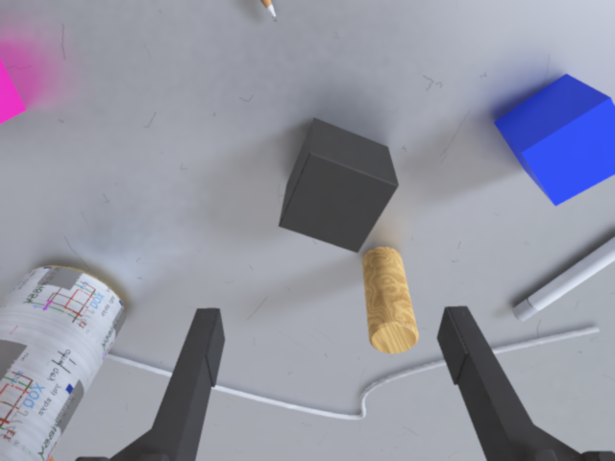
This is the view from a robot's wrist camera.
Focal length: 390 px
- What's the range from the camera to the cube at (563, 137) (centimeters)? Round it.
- 14cm
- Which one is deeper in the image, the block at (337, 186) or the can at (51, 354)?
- the can
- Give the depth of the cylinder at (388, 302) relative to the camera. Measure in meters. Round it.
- 0.18m
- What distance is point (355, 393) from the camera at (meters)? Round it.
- 0.30m
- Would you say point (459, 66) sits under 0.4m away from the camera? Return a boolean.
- true
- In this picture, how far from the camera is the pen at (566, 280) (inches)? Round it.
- 9in
